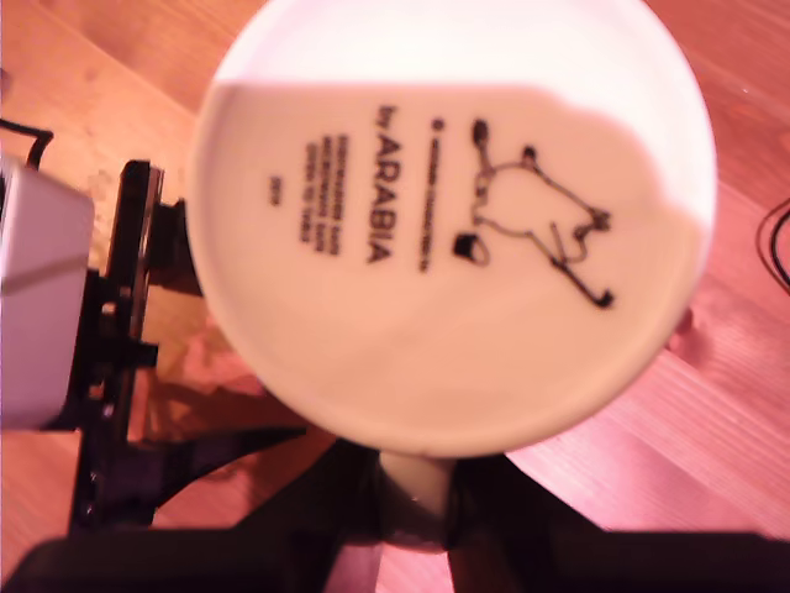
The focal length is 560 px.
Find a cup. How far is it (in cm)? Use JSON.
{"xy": [451, 203], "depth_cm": 7.7}
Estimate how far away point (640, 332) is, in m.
0.071
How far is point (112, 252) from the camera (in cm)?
23.7
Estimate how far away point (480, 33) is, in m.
0.075
